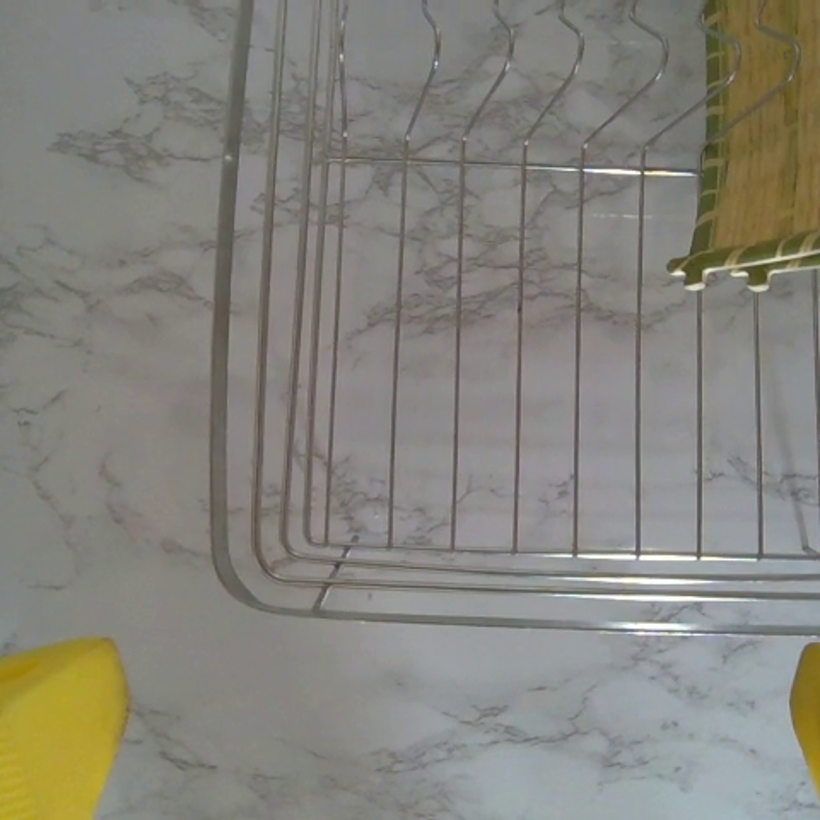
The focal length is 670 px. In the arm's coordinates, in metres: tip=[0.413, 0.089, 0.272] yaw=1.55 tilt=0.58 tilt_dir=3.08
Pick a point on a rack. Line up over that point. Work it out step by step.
Rack: pixel (484, 422)
Where the gripper would land: (450, 558)
Offset right in the image ≈ 0.019 m
Offset up in the image ≈ 0.069 m
Image right, in the arm's axes = (cos(yaw), sin(yaw)) = (cos(1.55), sin(1.55)) = (0.021, 1.000)
Image up, in the arm's axes = (-sin(yaw), cos(yaw)) = (-1.000, 0.021)
Move = offset right × image right + offset up × image up = 0.019 × (0.021, 1.000) + 0.069 × (-1.000, 0.021) = (-0.069, 0.020) m
New position = tip + move = (0.413, 0.089) + (-0.069, 0.020) = (0.344, 0.109) m
Length of the move = √((-0.069)² + 0.020²) = 0.072 m
Lined up before moving (within 0.02 m)? 0.072 ≥ 0.02, so no
